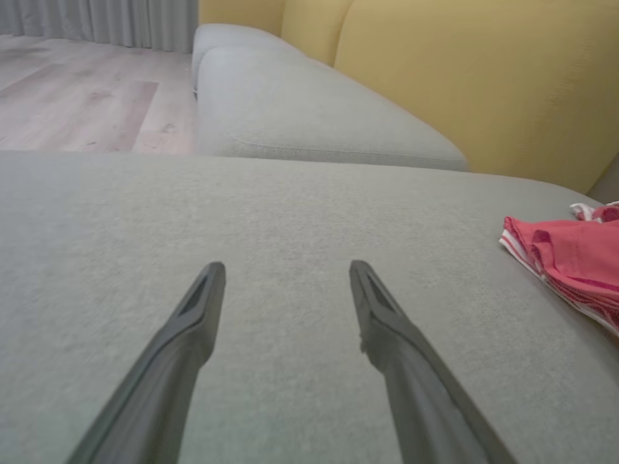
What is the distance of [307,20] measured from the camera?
1881 mm

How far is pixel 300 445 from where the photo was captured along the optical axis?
133 millimetres

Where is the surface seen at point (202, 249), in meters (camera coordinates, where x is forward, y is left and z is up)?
(0.214, 0.075, -0.012)

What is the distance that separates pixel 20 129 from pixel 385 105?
4.466 ft

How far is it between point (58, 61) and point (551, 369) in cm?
295.9

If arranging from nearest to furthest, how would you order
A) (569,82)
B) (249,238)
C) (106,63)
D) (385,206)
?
(249,238), (385,206), (569,82), (106,63)

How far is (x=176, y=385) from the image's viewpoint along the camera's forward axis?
62 mm

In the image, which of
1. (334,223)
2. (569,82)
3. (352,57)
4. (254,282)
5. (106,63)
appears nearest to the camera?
(254,282)

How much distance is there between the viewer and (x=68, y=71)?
1.896 meters

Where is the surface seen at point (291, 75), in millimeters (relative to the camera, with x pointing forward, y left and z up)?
(907, 54, 447)

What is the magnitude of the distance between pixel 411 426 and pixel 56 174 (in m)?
0.335

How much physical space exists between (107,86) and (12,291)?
210.3cm

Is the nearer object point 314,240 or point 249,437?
point 249,437

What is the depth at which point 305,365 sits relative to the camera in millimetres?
162

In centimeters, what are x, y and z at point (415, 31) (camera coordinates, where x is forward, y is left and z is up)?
(98.0, -31.8, 60.5)

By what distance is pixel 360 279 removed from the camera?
0.327ft

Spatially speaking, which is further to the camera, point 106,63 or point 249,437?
point 106,63

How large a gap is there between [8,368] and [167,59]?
322.7 cm

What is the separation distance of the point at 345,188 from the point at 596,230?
210 mm

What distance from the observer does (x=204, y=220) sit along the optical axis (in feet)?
0.794

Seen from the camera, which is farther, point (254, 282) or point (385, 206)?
point (385, 206)

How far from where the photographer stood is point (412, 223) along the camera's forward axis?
11.76 inches

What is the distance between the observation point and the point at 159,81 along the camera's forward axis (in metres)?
2.047
